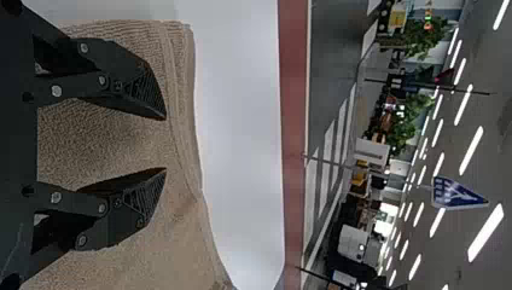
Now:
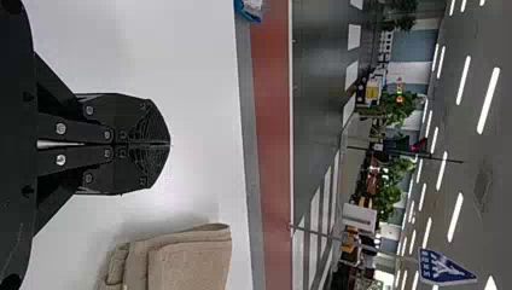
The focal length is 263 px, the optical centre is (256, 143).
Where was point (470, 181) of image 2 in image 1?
[494, 114]
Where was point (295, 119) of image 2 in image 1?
[312, 43]
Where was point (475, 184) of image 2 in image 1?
[499, 116]
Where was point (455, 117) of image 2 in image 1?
[489, 45]
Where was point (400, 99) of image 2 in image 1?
[428, 26]
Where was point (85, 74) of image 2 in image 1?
out of view
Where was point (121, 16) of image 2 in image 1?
out of view
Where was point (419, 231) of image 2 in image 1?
[429, 167]
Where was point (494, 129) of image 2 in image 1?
out of view
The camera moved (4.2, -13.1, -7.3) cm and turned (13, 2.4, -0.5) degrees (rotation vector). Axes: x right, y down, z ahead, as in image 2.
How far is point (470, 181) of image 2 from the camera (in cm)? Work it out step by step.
Match in image 1: (494, 114)
Lens distortion: small
Without the rotation = (494, 114) rotated by (-13, -2.4, 0.5) degrees = (475, 176)
Disparity in x = 475 − 470 = 5 px, too small to triangulate
Estimated depth ≈ 527.4 cm
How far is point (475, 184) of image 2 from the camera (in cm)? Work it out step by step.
Match in image 1: (499, 116)
Lens distortion: small
Without the rotation = (499, 116) rotated by (-13, -2.4, 0.5) degrees = (480, 178)
Disparity in y = 178 − 184 = -6 px, too small to triangulate
Estimated depth ≈ 498.7 cm
